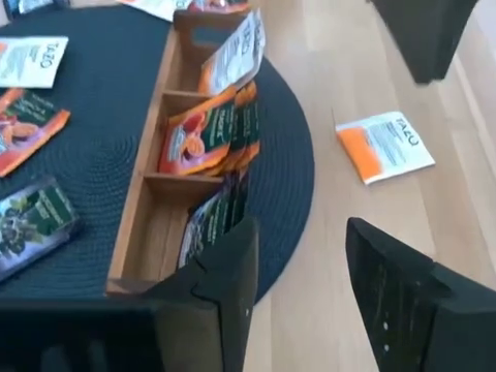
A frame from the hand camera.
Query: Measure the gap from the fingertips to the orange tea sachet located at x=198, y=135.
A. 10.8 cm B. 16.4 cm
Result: B. 16.4 cm
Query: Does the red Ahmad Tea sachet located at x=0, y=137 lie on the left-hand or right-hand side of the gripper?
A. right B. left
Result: B. left
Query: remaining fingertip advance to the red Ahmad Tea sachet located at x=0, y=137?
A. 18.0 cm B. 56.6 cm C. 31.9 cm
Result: A. 18.0 cm
